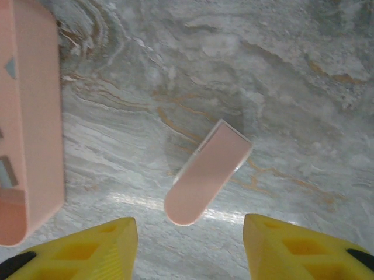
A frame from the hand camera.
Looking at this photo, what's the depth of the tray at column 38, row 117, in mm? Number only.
155
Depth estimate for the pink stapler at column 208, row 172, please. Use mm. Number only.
126
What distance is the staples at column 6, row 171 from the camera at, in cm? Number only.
19.6
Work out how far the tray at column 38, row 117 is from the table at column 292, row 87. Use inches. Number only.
6.8
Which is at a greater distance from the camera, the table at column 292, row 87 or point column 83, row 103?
point column 83, row 103
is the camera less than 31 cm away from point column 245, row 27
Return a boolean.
true
